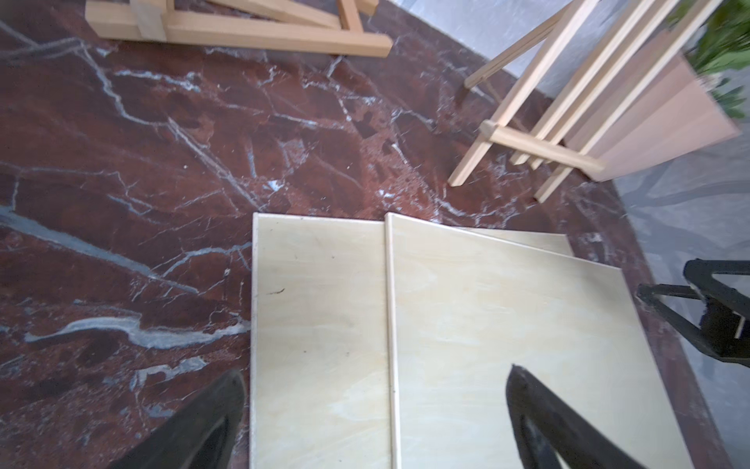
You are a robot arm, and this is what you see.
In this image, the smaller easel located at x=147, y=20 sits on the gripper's left.
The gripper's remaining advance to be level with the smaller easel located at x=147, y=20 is 0.174 m.
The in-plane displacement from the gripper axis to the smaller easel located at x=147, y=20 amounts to 0.165 m to the left and 0.131 m up.
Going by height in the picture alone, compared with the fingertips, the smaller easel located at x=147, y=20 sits higher.
